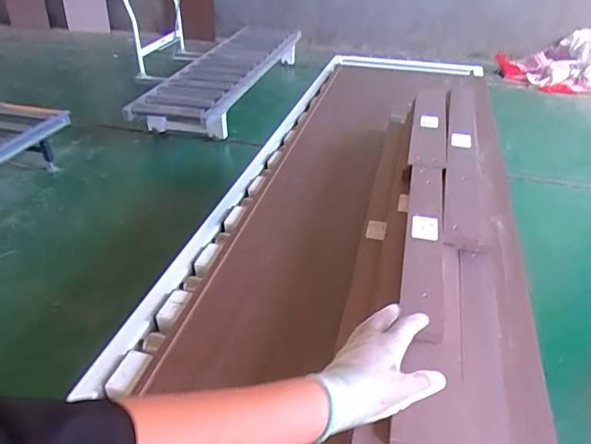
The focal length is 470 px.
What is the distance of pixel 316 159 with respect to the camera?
4.439 feet

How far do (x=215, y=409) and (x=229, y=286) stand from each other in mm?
545

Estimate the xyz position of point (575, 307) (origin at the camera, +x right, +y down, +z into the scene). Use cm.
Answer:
(130.4, 40.0, 217.2)

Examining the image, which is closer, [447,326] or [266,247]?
[447,326]

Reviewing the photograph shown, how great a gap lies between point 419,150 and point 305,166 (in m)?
0.386

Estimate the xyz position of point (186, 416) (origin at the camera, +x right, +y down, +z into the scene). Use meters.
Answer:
(-0.085, 0.152, 0.364)

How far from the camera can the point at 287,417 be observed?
402mm

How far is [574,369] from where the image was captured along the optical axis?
1.913 m

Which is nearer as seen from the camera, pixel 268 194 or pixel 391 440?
pixel 391 440

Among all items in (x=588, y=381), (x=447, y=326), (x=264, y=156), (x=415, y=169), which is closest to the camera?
(x=447, y=326)

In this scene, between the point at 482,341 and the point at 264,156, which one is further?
the point at 264,156

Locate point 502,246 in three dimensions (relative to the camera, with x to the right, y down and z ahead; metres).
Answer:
(0.480, 0.056, 1.083)

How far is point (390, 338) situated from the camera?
0.510m

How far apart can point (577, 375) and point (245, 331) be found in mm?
1676

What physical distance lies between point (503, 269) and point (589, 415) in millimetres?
1118

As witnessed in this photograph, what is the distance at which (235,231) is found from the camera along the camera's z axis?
1.138m

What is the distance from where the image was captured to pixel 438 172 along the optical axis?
0.946 m

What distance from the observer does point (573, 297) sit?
221.2cm

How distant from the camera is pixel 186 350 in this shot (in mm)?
829

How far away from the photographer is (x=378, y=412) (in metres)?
0.456

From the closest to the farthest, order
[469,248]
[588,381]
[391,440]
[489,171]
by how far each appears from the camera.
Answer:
1. [391,440]
2. [469,248]
3. [489,171]
4. [588,381]

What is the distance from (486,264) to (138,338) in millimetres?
661

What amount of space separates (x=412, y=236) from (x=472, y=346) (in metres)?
0.205
